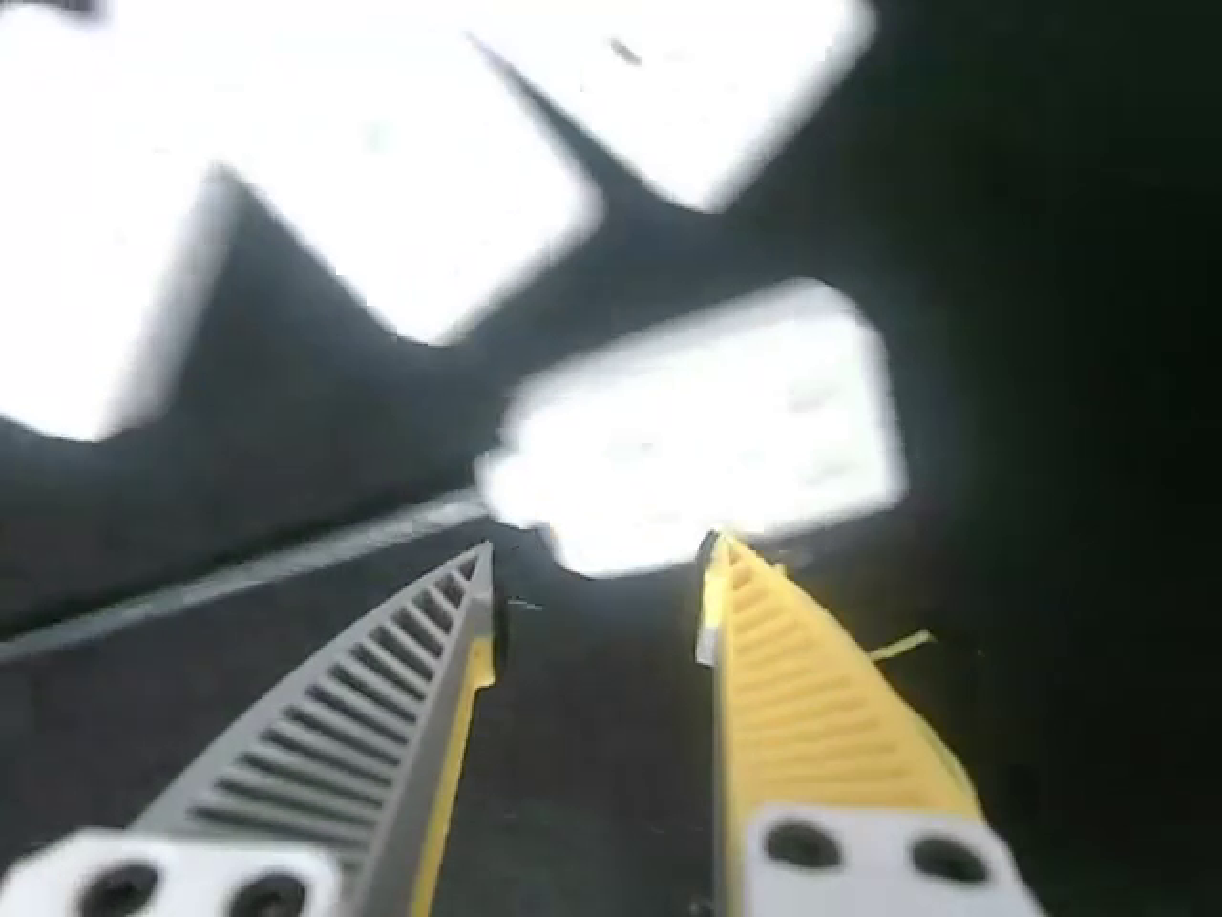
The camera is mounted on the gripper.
> How wide must the gripper open to fit around the white outlet socket?
The white outlet socket is roughly 35mm across.
> How long is the white outlet socket, measured along its longest visible side?
The longest visible dimension of the white outlet socket is 66mm.
> The white outlet socket — depth?
From the viewpoint of this photo, the white outlet socket is 137mm away.
